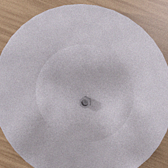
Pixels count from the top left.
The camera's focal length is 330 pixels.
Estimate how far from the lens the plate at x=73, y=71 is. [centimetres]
41.2 cm
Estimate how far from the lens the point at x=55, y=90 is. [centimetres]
42.0 cm
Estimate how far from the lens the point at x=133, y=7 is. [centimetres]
38.9 cm
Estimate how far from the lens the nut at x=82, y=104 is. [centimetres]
41.2 cm
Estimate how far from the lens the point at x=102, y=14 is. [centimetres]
37.6 cm
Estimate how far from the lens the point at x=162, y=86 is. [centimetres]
37.7 cm
